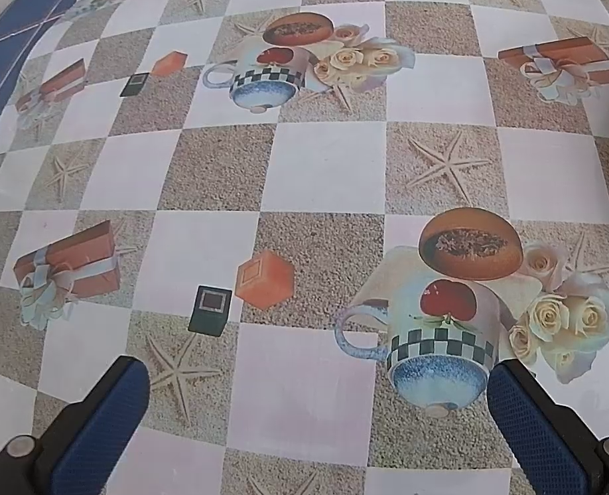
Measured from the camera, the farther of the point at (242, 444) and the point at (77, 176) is the point at (77, 176).
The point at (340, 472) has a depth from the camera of 16.2 centimetres.
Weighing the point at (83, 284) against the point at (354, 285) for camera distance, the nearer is the point at (354, 285).
